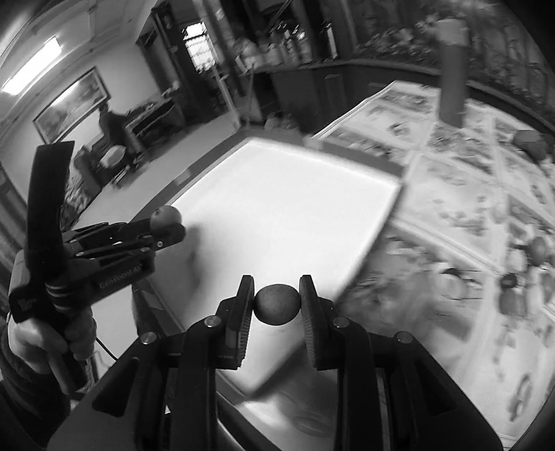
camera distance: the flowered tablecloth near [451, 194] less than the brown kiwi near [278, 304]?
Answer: no
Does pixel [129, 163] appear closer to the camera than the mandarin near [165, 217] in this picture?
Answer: no
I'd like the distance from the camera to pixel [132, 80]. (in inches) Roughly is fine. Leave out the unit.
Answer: 116
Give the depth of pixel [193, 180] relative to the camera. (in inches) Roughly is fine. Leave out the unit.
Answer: 12
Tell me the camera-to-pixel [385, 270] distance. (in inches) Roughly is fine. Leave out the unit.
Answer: 6
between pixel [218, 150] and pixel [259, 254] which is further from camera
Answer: pixel [218, 150]
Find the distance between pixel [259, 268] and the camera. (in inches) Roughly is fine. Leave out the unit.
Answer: 7
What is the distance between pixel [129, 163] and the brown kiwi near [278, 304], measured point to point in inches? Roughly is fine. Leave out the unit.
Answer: 147
